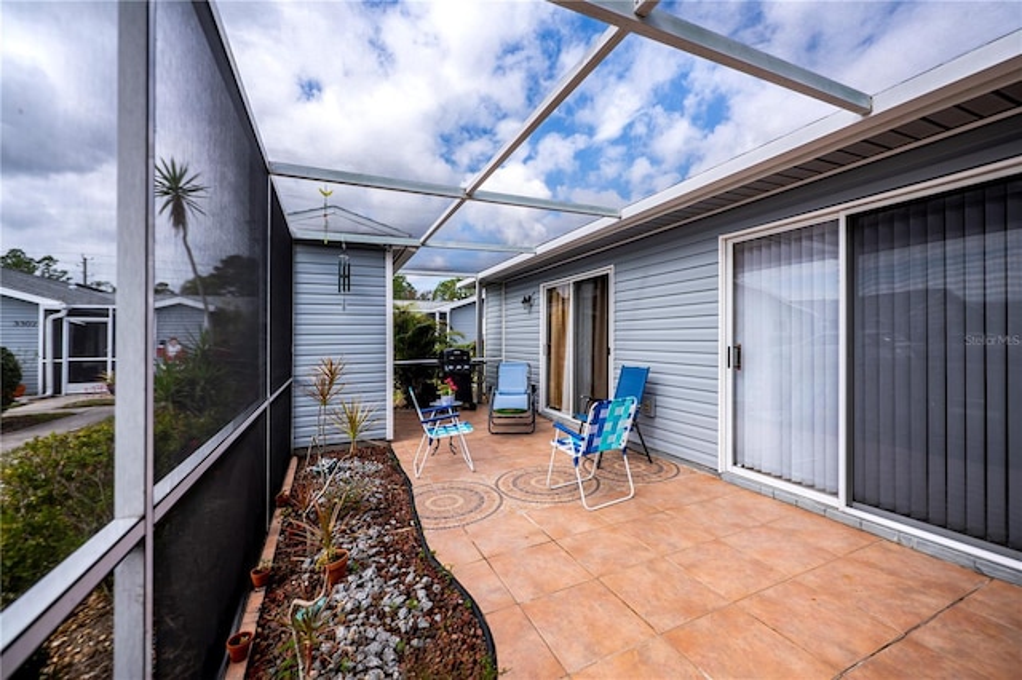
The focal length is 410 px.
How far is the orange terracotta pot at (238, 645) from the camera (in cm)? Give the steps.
Opposite edges: (240, 631), (239, 662)
Actual size ≈ 13.6 cm
Size in pixels = √((240 - 239)² + (662 - 631)²) = 31 px
Depth = focal length × actual size / size in pixels = 410 × 13.6 / 31 = 179.9 cm
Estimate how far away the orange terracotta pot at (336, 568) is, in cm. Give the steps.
Opposite edges: (338, 551), (333, 586)
Actual size ≈ 20.1 cm
Size in pixels = √((338 - 333)² + (586 - 551)²) = 35 px
Depth = focal length × actual size / size in pixels = 410 × 20.1 / 35 = 235.5 cm
